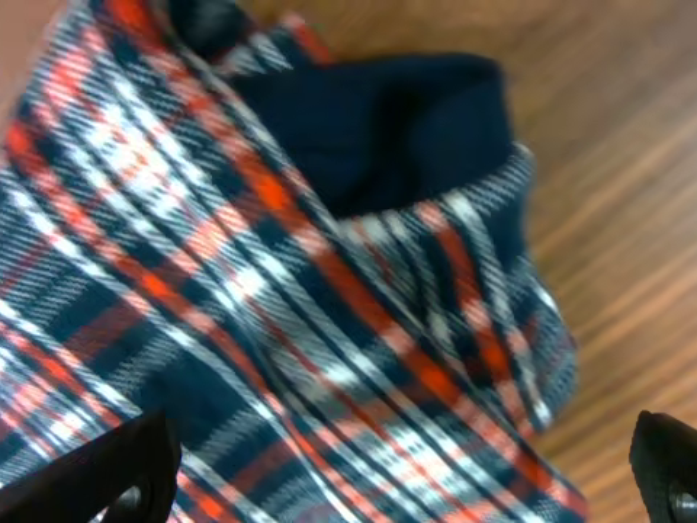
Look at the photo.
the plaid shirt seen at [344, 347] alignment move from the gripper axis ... left 1.7 cm, then up 0.4 cm
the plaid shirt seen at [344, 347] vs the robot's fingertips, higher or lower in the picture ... higher
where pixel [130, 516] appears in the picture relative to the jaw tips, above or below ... below
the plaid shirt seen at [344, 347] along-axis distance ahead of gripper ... 2.3 cm
